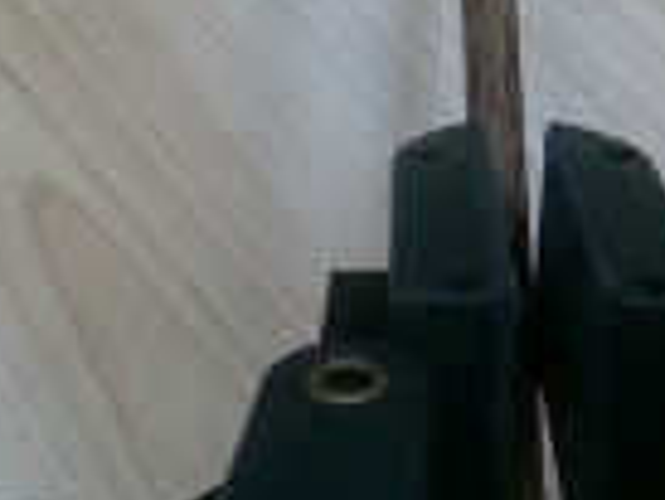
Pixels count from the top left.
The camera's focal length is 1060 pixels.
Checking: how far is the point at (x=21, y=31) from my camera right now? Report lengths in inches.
6.7 inches
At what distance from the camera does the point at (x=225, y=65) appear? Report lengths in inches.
6.6 inches
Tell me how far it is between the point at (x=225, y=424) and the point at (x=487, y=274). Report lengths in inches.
2.9 inches
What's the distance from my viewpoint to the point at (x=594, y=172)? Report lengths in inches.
3.7 inches
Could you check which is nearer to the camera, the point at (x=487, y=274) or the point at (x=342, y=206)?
The point at (x=487, y=274)
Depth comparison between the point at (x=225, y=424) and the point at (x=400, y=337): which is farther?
The point at (x=225, y=424)
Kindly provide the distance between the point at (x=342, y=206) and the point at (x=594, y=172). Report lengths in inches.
2.7 inches
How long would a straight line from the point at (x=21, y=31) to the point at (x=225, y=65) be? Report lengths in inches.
1.3 inches
